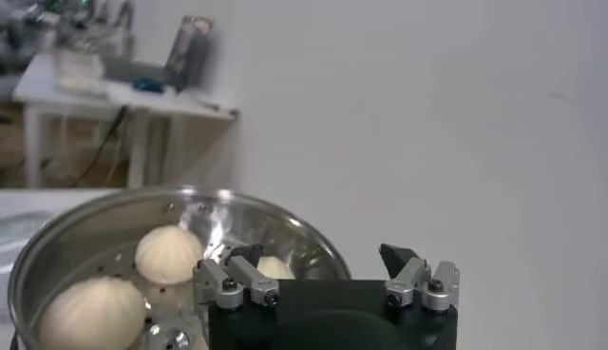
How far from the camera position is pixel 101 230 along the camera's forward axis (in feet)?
1.152

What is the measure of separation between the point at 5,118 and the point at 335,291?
3068 mm

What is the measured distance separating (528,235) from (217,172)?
951mm

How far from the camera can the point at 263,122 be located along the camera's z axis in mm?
885

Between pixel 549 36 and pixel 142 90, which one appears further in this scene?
pixel 142 90

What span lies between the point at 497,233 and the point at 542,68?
0.691ft

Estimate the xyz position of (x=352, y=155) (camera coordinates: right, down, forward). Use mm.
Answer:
(89, -41, 612)

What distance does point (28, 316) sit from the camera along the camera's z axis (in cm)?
24.9

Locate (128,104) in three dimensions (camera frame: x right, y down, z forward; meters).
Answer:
(-0.457, -0.184, 0.790)

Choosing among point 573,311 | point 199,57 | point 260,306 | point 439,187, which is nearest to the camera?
point 260,306

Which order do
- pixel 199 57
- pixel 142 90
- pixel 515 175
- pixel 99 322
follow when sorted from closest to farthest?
pixel 99 322 → pixel 515 175 → pixel 142 90 → pixel 199 57

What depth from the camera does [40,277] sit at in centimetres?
27.9

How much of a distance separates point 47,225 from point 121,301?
102 millimetres

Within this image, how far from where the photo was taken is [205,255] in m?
0.415

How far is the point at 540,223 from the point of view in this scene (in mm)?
365

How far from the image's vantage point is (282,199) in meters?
0.796

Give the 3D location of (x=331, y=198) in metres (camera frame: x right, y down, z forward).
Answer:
(0.050, 0.046, 0.656)

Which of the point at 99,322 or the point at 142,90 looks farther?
the point at 142,90

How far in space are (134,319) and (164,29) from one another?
1.771 meters

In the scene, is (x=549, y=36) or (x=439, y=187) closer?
(x=549, y=36)

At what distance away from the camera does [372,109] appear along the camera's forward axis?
0.578 meters

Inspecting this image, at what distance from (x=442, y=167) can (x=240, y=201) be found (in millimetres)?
302

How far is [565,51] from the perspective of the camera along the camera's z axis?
359 mm
